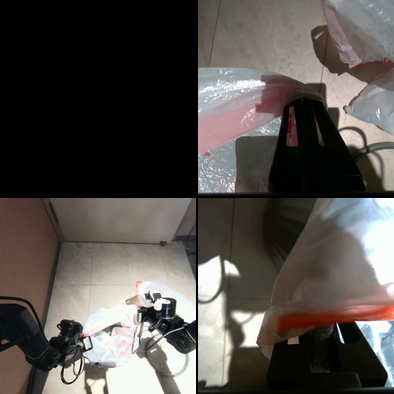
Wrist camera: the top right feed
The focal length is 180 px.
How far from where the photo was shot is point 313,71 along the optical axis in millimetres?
428

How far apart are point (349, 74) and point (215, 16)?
40.0 cm

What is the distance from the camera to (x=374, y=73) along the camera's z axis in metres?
0.404

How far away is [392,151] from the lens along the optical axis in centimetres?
39.4

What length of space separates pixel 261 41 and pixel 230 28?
0.336 ft

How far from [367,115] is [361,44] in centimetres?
19.0

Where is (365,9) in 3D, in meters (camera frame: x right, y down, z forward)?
(0.057, -0.073, 0.147)

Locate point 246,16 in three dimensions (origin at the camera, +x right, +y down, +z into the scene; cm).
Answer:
(-13.6, -22.2, 47.2)

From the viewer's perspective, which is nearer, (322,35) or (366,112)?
(366,112)

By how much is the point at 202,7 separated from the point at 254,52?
21.8 centimetres

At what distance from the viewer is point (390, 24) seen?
5.91 inches

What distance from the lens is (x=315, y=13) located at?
1.463 feet

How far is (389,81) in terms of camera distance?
0.350 metres

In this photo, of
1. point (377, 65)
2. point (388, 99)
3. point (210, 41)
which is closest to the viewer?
point (388, 99)

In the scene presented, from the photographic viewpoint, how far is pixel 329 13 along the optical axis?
16.9 centimetres

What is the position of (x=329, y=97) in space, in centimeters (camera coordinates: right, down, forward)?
(7.8, 0.0, 41.7)

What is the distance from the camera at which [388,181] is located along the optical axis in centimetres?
39.1

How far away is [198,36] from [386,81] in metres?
0.498

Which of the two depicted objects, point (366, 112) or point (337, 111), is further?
point (337, 111)

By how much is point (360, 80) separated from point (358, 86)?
1.4cm

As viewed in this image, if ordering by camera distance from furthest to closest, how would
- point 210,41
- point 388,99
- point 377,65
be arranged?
point 210,41 > point 377,65 > point 388,99

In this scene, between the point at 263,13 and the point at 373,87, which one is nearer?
the point at 373,87

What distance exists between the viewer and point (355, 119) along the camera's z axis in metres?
0.407
